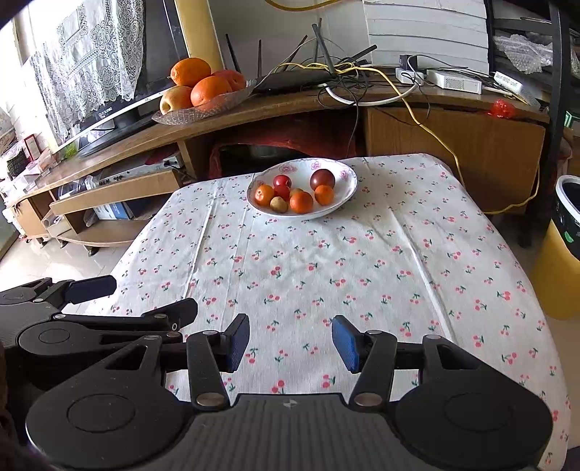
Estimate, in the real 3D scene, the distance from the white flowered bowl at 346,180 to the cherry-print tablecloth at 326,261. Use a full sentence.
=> Between the white flowered bowl at 346,180 and the cherry-print tablecloth at 326,261, the distance is 169 mm.
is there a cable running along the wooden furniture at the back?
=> yes, a yellow one
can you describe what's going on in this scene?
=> a black gripper is reaching over a table covered with a light cloth that has a small red print, and a bowl of round produce sits near the far end. behind it there's wooden furniture with a screen, more orange produce in a basket, and some cables and electronics.
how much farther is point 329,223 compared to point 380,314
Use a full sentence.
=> Compared with point 380,314, point 329,223 is farther from the lens by 123 mm.
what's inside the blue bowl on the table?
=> the bowl is white, not blue, and it holds round red and orange produce
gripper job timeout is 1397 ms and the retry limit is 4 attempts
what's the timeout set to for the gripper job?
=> 1397 ms
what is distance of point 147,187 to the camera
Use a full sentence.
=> The camera sees point 147,187 at a depth of 567 mm.
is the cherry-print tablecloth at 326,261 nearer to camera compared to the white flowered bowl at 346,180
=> yes
